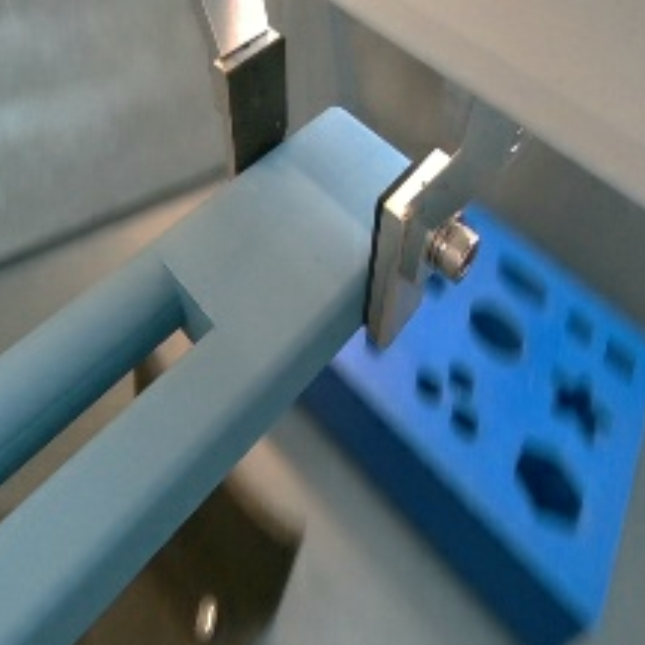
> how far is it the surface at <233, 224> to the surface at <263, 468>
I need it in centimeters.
19cm
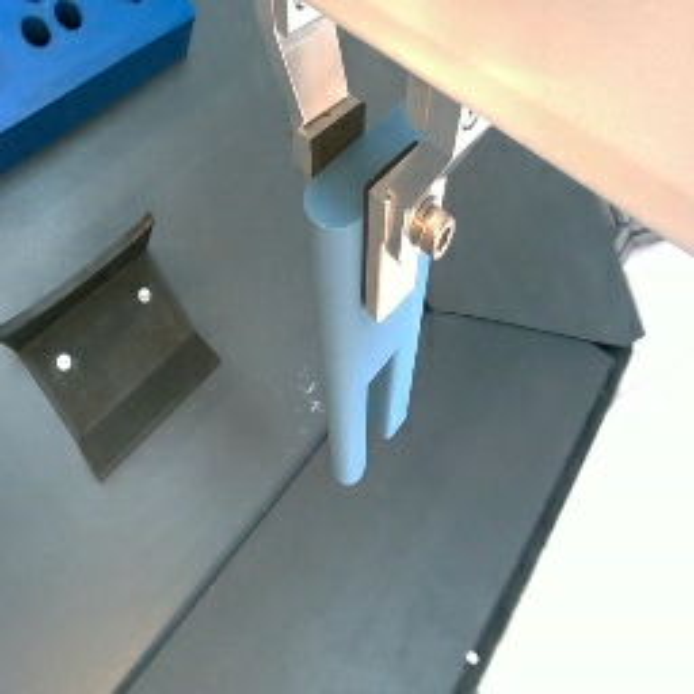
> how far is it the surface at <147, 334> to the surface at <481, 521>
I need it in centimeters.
34cm
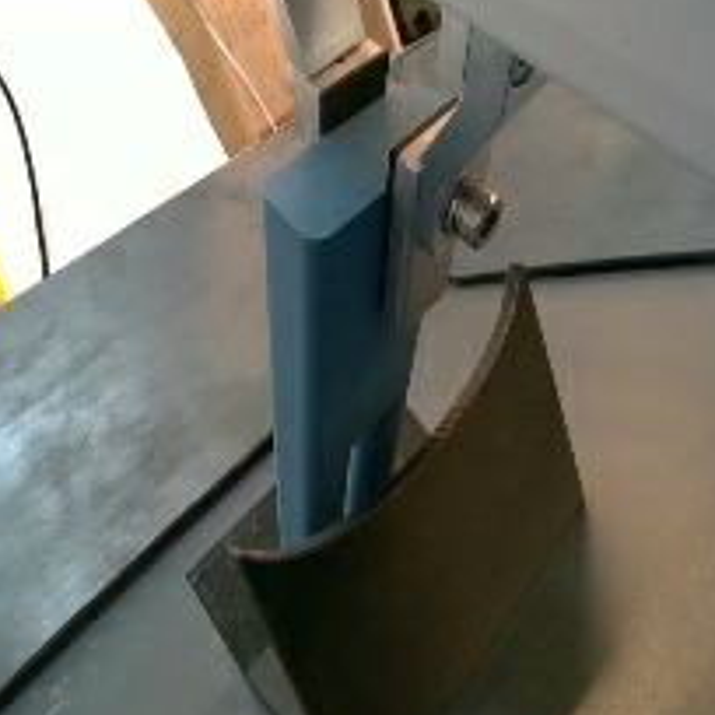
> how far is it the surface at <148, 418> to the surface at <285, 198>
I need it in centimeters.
30cm
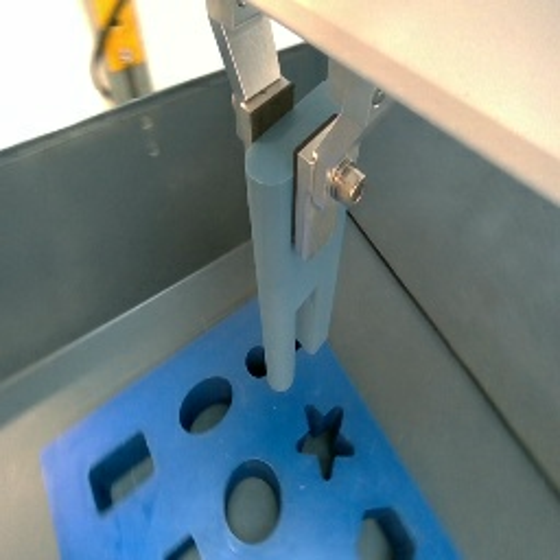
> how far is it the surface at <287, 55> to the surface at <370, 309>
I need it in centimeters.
22cm
